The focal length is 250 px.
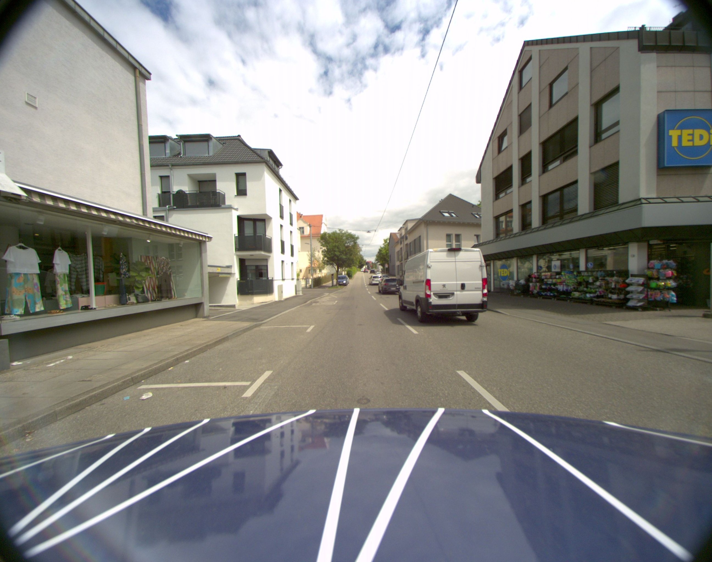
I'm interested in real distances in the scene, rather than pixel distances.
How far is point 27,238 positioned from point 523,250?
67.0 feet

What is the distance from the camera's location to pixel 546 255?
13972 mm

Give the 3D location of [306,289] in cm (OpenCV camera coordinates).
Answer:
(-690, 70, 3383)

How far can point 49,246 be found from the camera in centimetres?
823

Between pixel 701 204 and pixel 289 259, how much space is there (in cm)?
2252

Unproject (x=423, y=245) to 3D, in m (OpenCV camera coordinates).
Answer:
(8.15, -4.65, 30.54)

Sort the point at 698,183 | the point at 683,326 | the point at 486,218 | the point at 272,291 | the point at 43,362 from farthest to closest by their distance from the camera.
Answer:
1. the point at 486,218
2. the point at 272,291
3. the point at 698,183
4. the point at 683,326
5. the point at 43,362

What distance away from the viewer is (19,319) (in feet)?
16.7

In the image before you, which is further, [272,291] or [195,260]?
[272,291]

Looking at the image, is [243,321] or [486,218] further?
[486,218]

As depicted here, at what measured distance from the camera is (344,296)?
22.8 m

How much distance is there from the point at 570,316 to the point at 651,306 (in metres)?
2.95

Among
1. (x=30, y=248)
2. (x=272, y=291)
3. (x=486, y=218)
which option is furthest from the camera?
(x=486, y=218)

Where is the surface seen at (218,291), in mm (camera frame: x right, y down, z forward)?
(-9302, 482, 16741)

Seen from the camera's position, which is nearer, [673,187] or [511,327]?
[511,327]

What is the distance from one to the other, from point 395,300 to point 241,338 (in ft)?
40.0

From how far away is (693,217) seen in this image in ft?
27.1

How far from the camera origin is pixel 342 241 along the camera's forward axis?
34.1 metres

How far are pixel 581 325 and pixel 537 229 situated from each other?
751 centimetres

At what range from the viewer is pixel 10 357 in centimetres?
464

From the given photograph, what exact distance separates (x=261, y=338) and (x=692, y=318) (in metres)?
14.1

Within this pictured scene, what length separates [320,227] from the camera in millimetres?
70229

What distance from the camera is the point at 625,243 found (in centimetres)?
918
